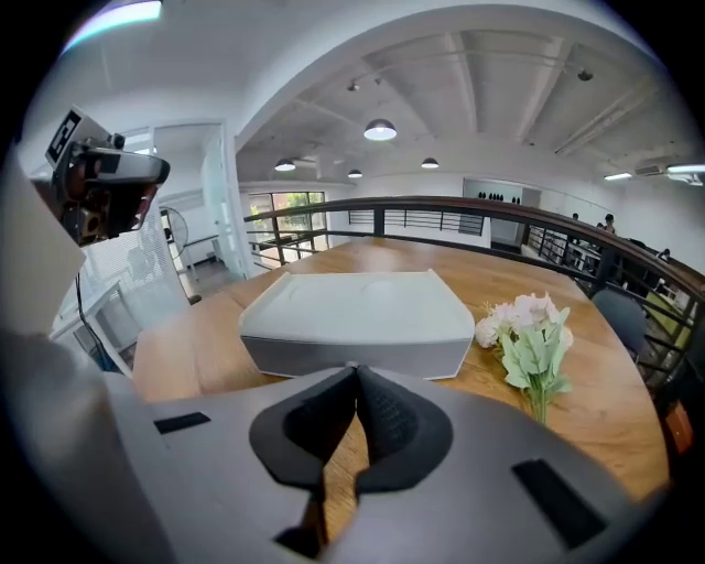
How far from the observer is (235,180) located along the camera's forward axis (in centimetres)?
179.6

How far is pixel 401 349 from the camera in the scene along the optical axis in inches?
5.98

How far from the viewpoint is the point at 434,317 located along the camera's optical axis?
168 millimetres

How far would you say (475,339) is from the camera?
0.223m

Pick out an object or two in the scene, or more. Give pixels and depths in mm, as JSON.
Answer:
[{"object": "box", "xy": [358, 313], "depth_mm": 187}]

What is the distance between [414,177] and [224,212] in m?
5.653

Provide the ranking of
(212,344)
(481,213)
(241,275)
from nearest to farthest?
1. (212,344)
2. (481,213)
3. (241,275)

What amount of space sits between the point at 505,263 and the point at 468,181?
6223 millimetres

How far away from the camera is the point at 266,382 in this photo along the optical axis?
181 millimetres

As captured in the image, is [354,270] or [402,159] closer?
[354,270]

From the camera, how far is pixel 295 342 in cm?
15.7

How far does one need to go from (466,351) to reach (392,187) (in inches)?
258.43

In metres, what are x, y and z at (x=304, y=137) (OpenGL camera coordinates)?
(-1.453, 4.099, -3.660)

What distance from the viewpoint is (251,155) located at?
3.436 meters

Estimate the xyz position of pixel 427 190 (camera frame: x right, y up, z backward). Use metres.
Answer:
(2.478, 3.244, -5.077)

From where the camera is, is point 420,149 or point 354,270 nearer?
point 354,270

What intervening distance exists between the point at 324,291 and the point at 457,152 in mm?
6539

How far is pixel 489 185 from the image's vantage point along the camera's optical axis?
13.923ft
